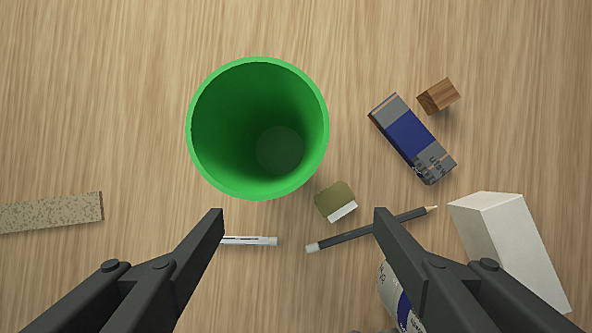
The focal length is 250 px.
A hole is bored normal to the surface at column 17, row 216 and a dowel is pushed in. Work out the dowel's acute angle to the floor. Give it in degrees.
90°
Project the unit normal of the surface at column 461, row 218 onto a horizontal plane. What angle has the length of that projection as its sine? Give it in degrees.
90°
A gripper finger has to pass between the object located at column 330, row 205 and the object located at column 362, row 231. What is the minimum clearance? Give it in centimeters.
1.2 cm
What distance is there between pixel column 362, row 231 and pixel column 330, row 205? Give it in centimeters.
3.7 cm
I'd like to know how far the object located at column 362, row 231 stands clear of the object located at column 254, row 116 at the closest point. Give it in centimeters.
6.5 cm
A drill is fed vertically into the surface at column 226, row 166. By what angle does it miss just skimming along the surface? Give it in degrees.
6°
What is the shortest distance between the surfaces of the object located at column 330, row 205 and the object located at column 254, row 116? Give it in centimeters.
2.7 cm
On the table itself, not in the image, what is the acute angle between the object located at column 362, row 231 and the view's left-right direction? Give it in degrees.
19°
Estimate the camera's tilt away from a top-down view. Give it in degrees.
3°
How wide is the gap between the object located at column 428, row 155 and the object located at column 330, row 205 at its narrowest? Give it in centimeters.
5.6 cm
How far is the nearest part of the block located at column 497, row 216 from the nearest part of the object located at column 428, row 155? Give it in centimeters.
2.5 cm
